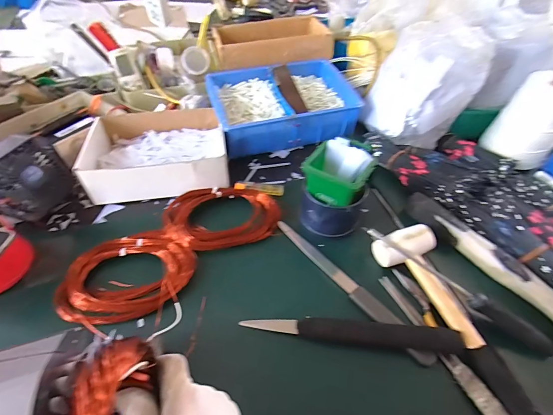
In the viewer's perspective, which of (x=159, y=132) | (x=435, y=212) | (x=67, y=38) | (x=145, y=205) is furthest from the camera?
(x=67, y=38)

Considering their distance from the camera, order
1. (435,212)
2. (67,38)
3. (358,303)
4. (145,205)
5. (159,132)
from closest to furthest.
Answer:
(358,303)
(435,212)
(145,205)
(159,132)
(67,38)

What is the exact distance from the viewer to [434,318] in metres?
0.399

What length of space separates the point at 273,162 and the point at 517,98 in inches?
18.69

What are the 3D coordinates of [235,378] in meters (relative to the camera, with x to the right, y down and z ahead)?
(-0.048, 0.199, 0.355)

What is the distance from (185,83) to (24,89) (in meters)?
0.370

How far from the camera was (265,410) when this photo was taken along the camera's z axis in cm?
34.3

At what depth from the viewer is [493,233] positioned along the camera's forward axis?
473 mm

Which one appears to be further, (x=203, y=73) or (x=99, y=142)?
(x=203, y=73)

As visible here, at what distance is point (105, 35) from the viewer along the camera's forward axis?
670mm

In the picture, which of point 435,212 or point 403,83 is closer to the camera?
point 435,212

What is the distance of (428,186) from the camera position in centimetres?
53.2

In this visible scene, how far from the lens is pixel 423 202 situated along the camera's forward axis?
19.82 inches

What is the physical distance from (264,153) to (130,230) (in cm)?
30.3

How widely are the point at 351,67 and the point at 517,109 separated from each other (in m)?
0.376

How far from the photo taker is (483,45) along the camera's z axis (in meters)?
0.505

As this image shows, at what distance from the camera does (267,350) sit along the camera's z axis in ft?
1.239

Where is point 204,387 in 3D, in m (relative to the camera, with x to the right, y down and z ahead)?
(-0.063, 0.158, 0.268)

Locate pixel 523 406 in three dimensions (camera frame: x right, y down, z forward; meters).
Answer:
(0.268, 0.216, 0.332)

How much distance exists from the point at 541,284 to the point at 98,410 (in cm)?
50.6

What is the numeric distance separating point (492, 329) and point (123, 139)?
70.4 centimetres

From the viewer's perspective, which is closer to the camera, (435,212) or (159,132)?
(435,212)

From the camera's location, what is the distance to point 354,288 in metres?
0.428
